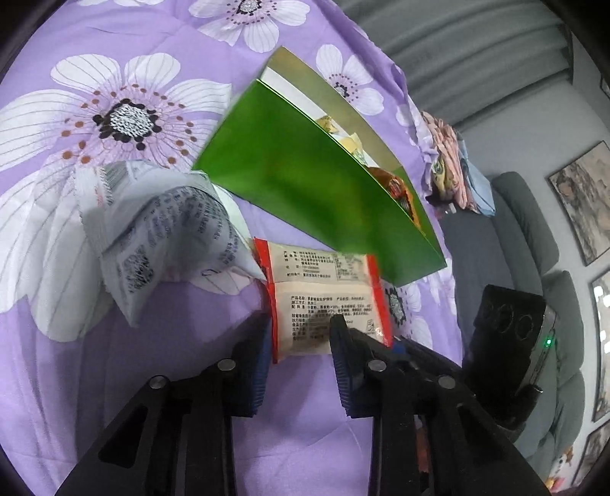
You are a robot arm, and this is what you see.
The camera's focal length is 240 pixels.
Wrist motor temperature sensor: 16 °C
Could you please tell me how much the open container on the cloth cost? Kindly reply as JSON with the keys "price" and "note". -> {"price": null, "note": "The photo does not show what the container cost, so I can't tell."}
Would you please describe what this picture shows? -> A black gripper is positioned at a small printed packet with red edges on a purple floral cloth, near a crumpled printed packet and an open green box, with a grey sofa and framed pictures in the background.
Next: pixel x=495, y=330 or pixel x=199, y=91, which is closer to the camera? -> Pixel x=495, y=330
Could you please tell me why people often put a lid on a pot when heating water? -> A lid keeps heat in, so the water boils faster.
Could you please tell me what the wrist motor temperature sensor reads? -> The wrist motor temperature sensor reads 16 °C.
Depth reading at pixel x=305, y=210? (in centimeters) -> 16.3 centimetres
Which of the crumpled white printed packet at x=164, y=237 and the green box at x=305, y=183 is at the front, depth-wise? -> The crumpled white printed packet
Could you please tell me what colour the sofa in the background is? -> The sofa is grey.
